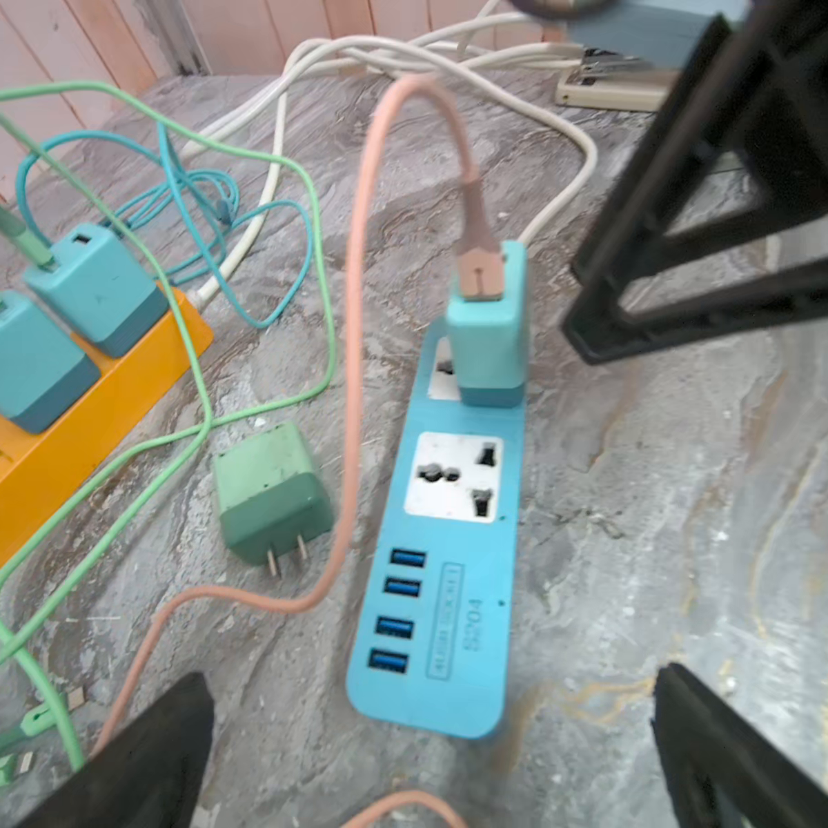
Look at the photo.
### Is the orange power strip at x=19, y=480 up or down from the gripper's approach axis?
Down

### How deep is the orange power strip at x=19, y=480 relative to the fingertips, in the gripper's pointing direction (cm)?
About 11.2 cm

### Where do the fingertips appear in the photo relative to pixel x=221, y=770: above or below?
Above

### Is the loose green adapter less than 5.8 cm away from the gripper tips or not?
No

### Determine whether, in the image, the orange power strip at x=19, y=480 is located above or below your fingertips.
Above

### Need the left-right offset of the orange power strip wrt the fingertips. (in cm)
18.5 cm left

